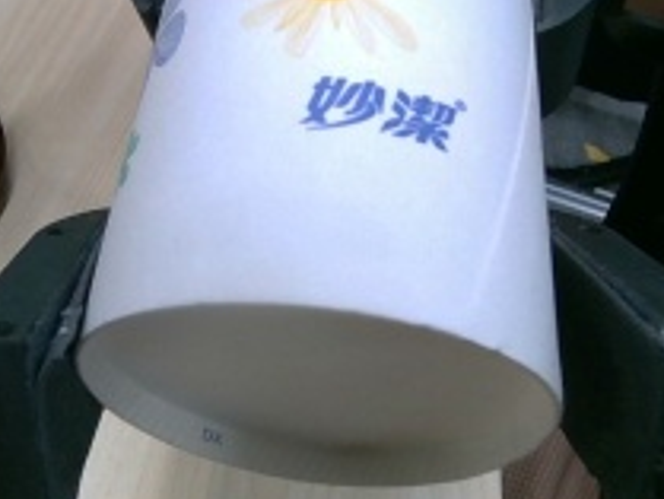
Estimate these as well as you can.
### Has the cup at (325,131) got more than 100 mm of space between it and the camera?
no

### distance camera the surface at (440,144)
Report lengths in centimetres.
around 6 cm

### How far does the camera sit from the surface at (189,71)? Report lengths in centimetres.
around 7 cm

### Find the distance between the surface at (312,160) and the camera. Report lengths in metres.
around 0.06 m

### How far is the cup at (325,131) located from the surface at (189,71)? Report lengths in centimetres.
around 2 cm

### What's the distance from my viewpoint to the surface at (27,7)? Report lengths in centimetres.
around 29 cm

